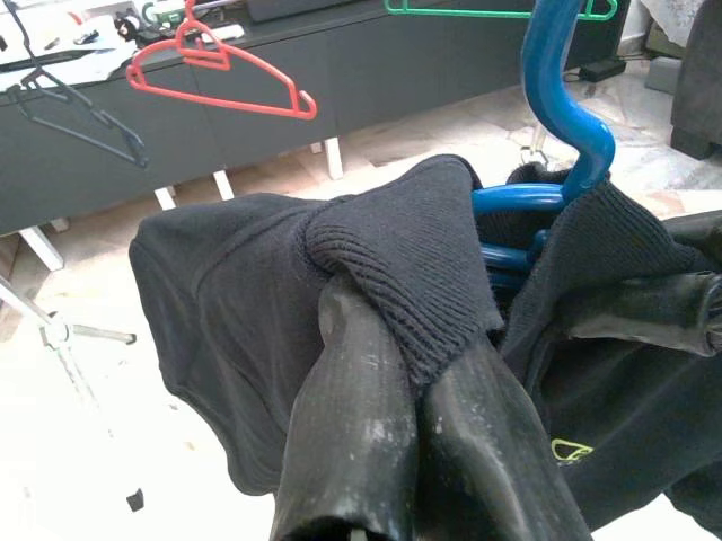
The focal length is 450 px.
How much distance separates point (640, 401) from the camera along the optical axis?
0.152m

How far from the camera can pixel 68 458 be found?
0.865 m

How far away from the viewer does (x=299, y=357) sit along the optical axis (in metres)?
0.120

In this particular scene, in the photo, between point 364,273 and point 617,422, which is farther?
point 617,422

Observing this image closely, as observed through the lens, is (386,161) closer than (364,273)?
No

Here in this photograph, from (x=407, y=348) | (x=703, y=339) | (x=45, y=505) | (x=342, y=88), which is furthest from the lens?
(x=342, y=88)

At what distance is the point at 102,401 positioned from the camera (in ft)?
3.070

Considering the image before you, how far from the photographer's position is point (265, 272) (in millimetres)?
122

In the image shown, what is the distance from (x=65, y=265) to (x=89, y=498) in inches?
26.64

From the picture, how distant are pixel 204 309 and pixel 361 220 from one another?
0.093 m

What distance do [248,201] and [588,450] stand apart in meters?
0.149

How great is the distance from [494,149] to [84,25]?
3.741ft

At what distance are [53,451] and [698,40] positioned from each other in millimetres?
1807

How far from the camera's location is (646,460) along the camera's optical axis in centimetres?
17.3

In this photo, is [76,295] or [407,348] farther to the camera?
[76,295]

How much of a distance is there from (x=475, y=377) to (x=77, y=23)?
1.328 m

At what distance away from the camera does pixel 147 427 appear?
888 mm

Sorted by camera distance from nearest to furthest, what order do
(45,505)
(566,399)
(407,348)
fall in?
(407,348)
(566,399)
(45,505)

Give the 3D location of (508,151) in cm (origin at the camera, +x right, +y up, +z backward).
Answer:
(45.9, 38.9, -141.1)

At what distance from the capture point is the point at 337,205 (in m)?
0.104

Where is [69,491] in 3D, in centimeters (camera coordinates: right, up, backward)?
(-53.7, -39.7, -82.4)

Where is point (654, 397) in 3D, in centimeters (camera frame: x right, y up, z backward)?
(9.9, -4.1, -15.2)

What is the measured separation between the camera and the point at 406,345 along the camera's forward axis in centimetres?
6.4
